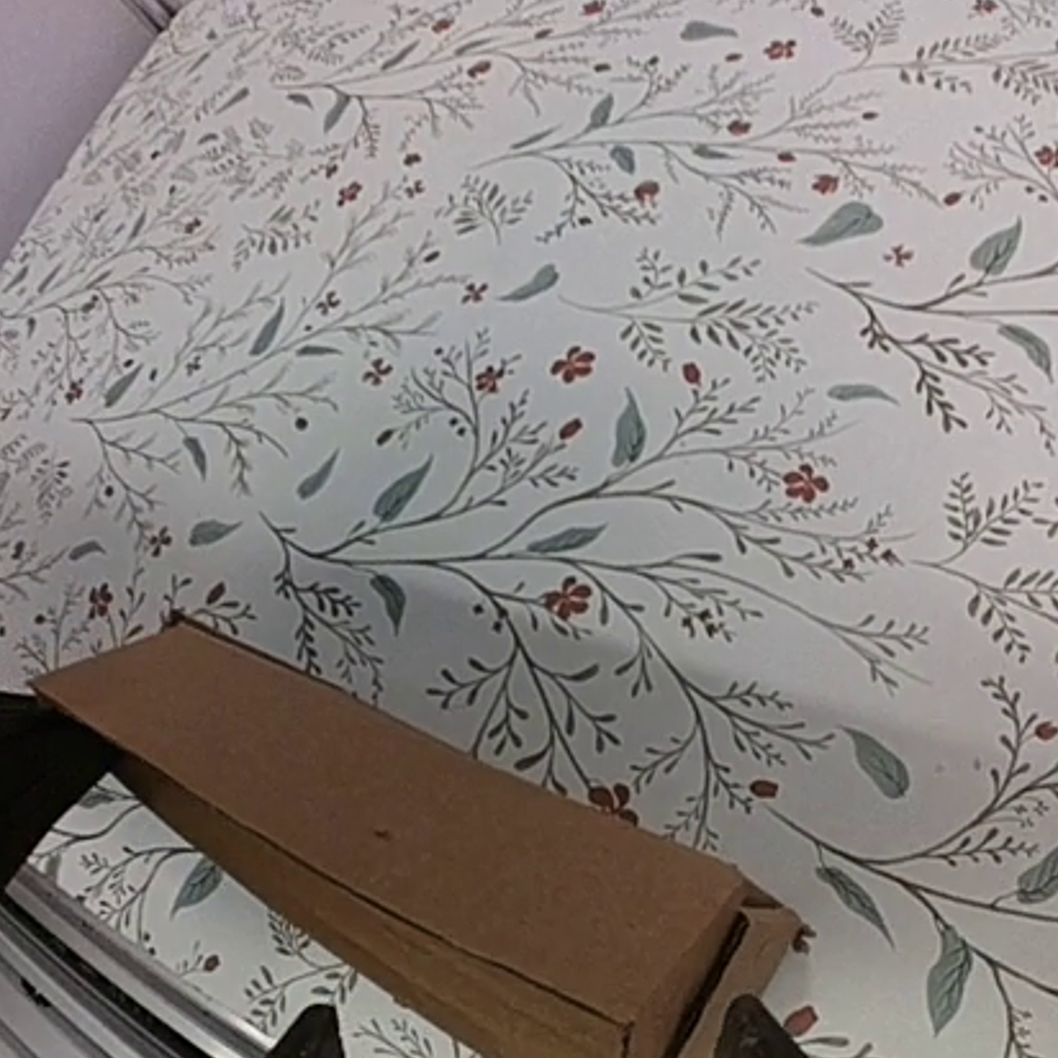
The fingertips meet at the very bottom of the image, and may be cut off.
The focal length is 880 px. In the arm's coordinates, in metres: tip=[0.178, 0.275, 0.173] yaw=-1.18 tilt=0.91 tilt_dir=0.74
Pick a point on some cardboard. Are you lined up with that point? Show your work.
Cardboard: pixel (573, 943)
Where the gripper would land, going straight down: (632, 1013)
Gap right in the picture ≈ -0.011 m
Gap up in the picture ≈ 0.012 m
Picture right, in the arm's axes = (cos(yaw), sin(yaw)) = (cos(-1.18), sin(-1.18)) = (0.381, -0.925)
Picture up, in the arm's axes = (-sin(yaw), cos(yaw)) = (0.925, 0.381)
Move = gap right · picture right + gap up · picture up = -0.011 · (0.381, -0.925) + 0.012 · (0.925, 0.381) = (0.007, 0.015) m
Target = tip + move = (0.178, 0.275) + (0.007, 0.015) = (0.185, 0.290) m
Distance to move = √(0.007² + 0.015²) = 0.017 m
Lined up (within 0.02 m)? 0.017 < 0.02, so yes
